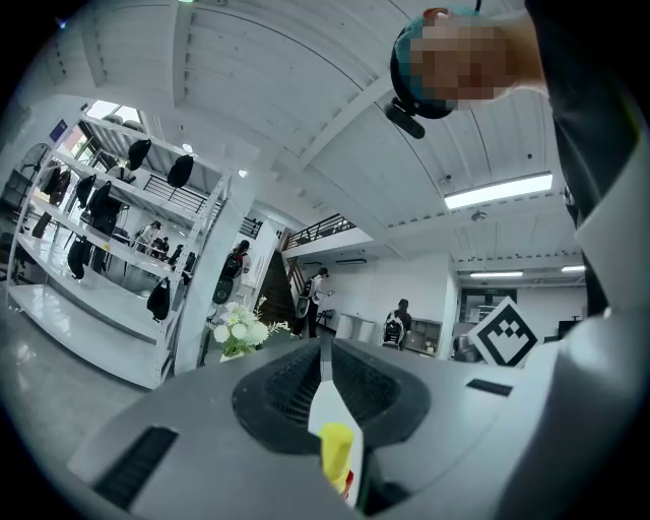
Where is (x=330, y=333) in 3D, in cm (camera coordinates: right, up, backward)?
(20.4, -197.6, -408.6)

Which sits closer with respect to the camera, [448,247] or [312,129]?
[312,129]

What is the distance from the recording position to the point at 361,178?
1.94 m

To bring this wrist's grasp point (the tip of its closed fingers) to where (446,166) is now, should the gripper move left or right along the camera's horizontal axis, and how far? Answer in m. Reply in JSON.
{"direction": "right", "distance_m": 1.397}

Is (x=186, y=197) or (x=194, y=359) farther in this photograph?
(x=186, y=197)

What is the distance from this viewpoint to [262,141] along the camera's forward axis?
5.147 feet

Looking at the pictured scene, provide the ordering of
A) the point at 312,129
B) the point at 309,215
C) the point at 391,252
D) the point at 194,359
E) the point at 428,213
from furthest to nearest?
the point at 309,215
the point at 391,252
the point at 428,213
the point at 312,129
the point at 194,359

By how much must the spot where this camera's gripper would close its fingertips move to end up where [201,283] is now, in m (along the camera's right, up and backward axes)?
(-1.142, -0.137, -1.096)

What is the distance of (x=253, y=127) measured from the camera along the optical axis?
149.0cm

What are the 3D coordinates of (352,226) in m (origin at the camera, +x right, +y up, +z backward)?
(0.741, 0.916, -3.744)

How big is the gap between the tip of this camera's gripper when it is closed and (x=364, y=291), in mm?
4112

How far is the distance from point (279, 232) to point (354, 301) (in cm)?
365.6

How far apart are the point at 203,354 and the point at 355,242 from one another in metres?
3.21

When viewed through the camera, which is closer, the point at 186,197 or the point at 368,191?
the point at 368,191

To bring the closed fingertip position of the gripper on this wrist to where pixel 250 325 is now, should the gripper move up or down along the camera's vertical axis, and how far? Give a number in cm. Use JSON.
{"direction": "down", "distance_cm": 11.7}

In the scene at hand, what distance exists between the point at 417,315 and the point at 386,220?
6.784 ft

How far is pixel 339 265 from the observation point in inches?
197.21

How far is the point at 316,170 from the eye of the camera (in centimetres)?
201.1

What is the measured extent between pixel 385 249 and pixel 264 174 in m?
3.07

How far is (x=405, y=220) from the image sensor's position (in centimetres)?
250.9

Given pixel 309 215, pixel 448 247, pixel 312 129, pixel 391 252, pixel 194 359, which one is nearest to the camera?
pixel 194 359

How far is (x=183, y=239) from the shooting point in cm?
368.1

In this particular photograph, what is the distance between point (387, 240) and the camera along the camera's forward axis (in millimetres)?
2961

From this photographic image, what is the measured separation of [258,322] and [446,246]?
12.105 ft

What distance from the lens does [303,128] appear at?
143.1 cm

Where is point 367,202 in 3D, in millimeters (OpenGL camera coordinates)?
(723, 1008, -2383)

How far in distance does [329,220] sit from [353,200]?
228.1 cm
